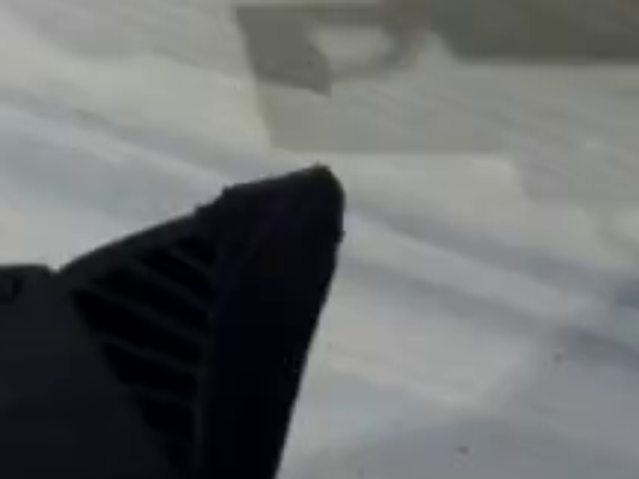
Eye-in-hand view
Query: i need the depth for the spot at pixel column 291, row 104
Measure in mm. A rough figure will do. Answer in JSON.
Result: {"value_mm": 236}
Query: Need depth of the spot at pixel column 575, row 131 from the camera. Measure in mm. A rough figure will do. Answer in JSON.
Result: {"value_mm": 225}
Query: How long would a straight line from the spot at pixel column 365, row 190 to the spot at pixel column 575, row 131 be? Measure in mm. A rough figure will do. Answer in JSON.
Result: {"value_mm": 51}
Query: In this picture, how far from the camera is the spot at pixel column 110, row 143? Measure in mm. A rough figure will do. Answer in JSON.
Result: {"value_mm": 255}
